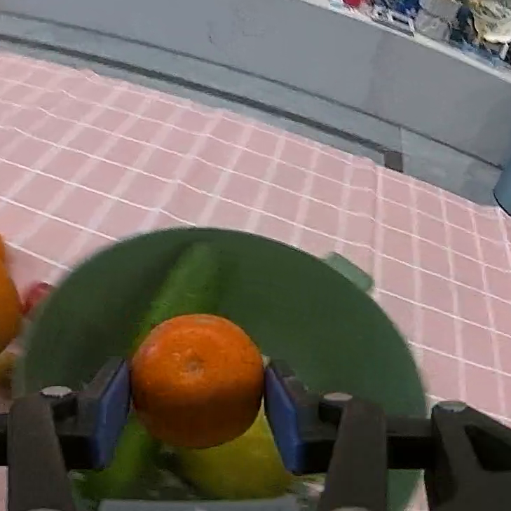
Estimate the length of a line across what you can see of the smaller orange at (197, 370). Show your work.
Actual size ≈ 3.8 cm
Edge pixels: (197, 315), (197, 448)
Apparent size = 448 - 315 = 133 px
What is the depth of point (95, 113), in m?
0.53
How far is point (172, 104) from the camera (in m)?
0.57
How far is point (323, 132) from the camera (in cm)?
151.8
